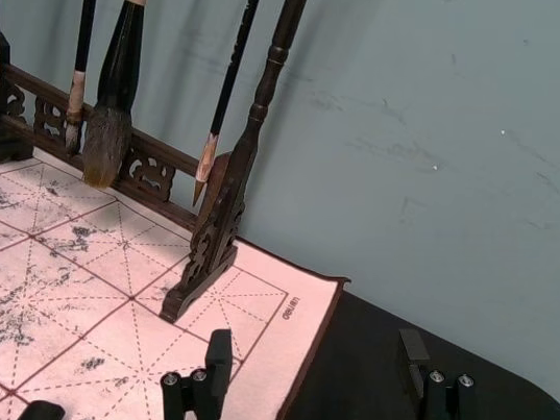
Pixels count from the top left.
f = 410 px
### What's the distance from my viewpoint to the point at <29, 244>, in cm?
33.3 centimeters

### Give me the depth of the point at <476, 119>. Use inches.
13.8 inches

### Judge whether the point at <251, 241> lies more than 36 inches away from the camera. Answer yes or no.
No

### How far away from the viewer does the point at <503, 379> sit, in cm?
37.1 centimeters

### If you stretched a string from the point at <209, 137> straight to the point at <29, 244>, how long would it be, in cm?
17.4 centimeters

